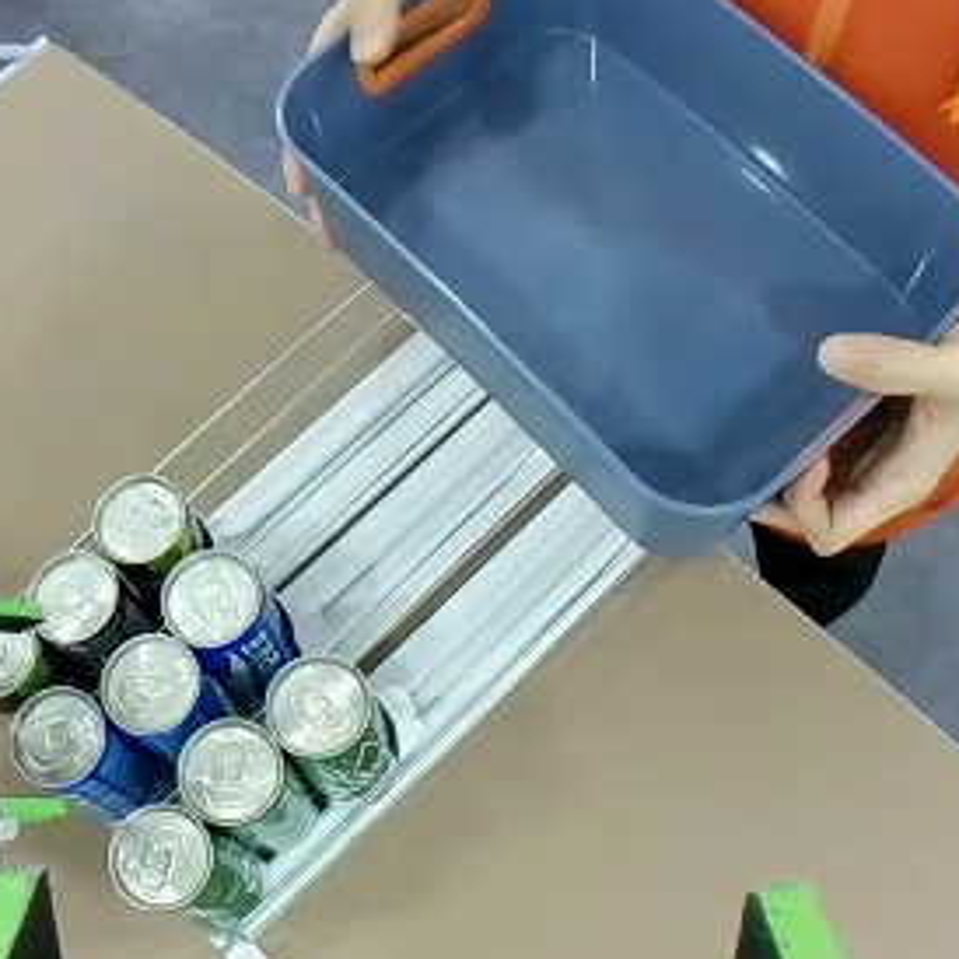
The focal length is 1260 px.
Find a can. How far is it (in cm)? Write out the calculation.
Location: (173, 862)
Endpoints: (175, 912), (198, 821)
Apparent size = √((198 - 175)² + (912 - 821)²) = 94 px
Real size ≈ 4.5 cm
Distance from the camera = focal length × real size / apparent size = 1260 × 4.5 / 94 = 60.3 cm
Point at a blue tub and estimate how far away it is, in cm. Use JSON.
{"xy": [593, 176], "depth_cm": 61.1}
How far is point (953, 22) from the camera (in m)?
0.474
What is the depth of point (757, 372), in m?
0.568
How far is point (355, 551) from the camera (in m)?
0.770
